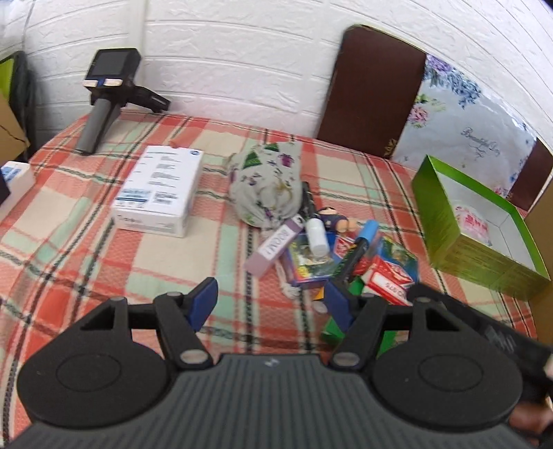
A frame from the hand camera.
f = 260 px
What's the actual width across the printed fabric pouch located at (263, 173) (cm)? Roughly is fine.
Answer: 8cm
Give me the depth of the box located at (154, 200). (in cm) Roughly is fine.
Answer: 23cm
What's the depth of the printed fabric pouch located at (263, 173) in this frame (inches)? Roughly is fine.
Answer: 10in
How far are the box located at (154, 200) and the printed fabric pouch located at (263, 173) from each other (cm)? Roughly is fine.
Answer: 11cm
